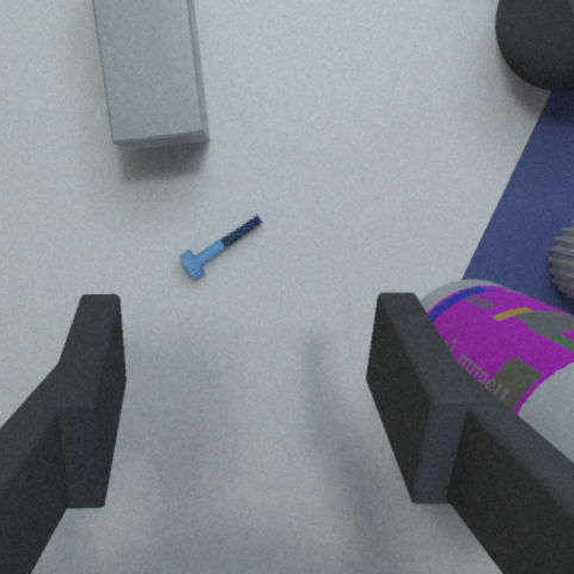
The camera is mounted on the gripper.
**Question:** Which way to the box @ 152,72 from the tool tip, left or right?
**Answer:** Should be left.

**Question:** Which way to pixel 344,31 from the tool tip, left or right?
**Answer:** Should be right.

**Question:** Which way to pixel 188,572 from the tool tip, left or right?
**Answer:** Should be left.

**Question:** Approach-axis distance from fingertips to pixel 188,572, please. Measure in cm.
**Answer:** About 6.5 centimetres, forward only.

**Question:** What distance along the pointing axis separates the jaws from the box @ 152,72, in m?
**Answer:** 0.081 metres more.

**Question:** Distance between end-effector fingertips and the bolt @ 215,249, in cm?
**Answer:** The gap is 10.4 centimetres.

